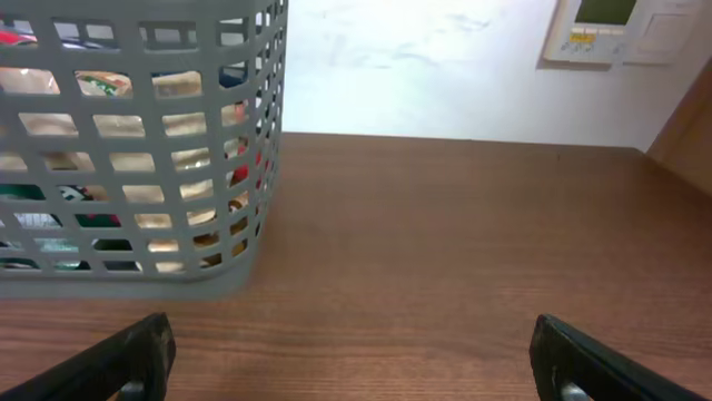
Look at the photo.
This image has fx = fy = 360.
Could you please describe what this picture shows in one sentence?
A grey plastic basket filled with assorted items sits on a brown wood-grain surface, with two dark gripper fingers in the foreground and a control panel on the pale wall behind.
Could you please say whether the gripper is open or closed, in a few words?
The gripper is open.
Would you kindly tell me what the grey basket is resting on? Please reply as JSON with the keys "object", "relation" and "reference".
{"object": "grey basket", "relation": "on", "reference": "brown wood-grain surface"}
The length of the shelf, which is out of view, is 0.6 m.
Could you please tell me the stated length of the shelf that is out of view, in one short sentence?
The shelf's stated length is 0.6 m.
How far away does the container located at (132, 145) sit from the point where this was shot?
about 195 mm
